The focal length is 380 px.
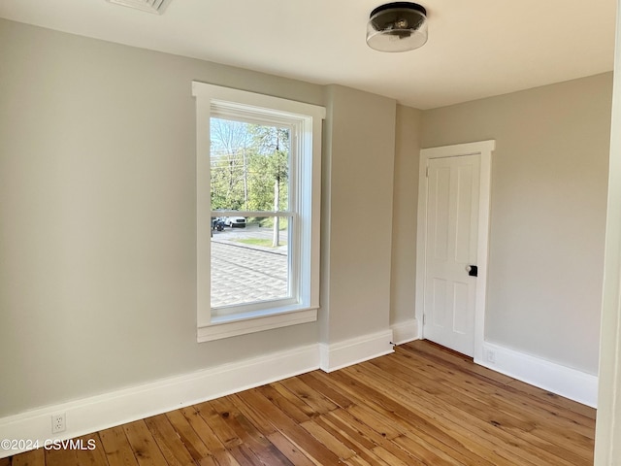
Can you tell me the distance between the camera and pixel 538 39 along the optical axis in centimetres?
229

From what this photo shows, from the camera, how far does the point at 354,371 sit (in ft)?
11.2

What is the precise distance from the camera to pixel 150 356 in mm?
2672

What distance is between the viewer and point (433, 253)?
4.11 m

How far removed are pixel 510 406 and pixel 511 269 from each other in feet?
3.80

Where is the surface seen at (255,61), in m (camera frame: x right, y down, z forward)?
(-0.40, -1.24, 2.76)

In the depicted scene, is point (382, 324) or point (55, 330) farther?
point (382, 324)

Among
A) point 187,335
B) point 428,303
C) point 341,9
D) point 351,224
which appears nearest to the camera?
point 341,9

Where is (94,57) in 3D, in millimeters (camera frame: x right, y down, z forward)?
(-1356, -1100, 2389)

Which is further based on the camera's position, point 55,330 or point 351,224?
point 351,224

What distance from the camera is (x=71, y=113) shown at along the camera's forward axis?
2338 mm

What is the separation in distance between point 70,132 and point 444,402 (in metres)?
3.21

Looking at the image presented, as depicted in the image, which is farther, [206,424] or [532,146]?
[532,146]

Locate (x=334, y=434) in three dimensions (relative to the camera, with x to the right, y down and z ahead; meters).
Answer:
(0.16, 1.32, 2.50)

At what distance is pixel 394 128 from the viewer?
3730 mm

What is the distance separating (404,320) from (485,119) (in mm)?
2204

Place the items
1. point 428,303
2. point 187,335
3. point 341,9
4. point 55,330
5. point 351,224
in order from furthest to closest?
point 428,303 → point 351,224 → point 187,335 → point 55,330 → point 341,9

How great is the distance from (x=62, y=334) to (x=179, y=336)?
0.72m

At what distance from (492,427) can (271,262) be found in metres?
2.04

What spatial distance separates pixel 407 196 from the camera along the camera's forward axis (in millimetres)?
4109

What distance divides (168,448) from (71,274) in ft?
4.03

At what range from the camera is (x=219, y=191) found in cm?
298

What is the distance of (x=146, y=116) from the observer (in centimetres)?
256
